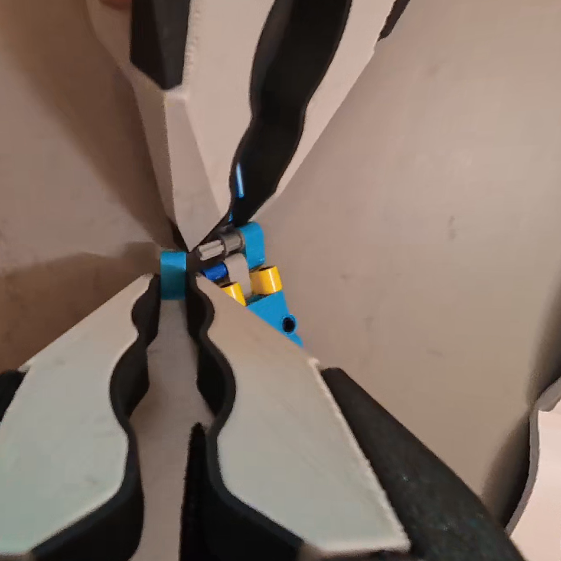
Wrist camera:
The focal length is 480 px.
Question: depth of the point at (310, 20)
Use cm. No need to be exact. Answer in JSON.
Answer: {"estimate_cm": 13}

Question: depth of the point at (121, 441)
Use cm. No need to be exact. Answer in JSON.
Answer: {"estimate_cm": 7}

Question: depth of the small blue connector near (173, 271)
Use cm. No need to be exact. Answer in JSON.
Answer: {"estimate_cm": 14}

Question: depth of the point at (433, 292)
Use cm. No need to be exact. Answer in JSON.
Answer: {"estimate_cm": 19}

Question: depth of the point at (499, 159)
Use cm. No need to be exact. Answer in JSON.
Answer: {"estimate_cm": 18}

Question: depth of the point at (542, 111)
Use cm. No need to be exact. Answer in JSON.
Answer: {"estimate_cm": 18}

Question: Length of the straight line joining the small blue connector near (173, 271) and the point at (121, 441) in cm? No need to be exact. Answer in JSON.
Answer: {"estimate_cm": 8}

